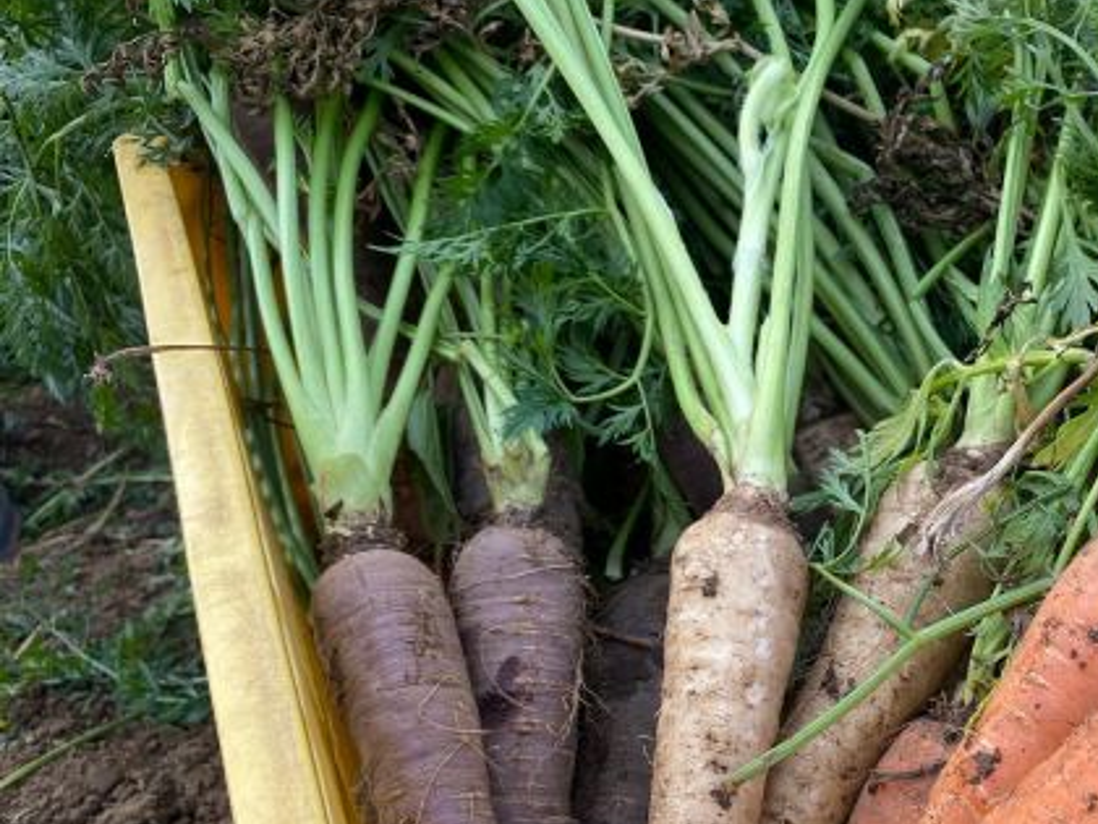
spatial distance the carrot stem at pixel (x=890, y=673) to the point at (x=547, y=566) (inches) = 4.6
distance between the point at (x=775, y=812) and the muddy carrot at pixel (x=382, y=579) (inches) = 4.9
the carrot stem at pixel (x=890, y=673) depth estimate (inches) = 21.7
the muddy carrot at pixel (x=382, y=579) z distance from camera (inches) = 23.0
3D dist the point at (x=385, y=584) to the point at (x=866, y=302) (inches) = 6.9
the point at (x=385, y=584) depth from viewpoint (inches) = 23.0
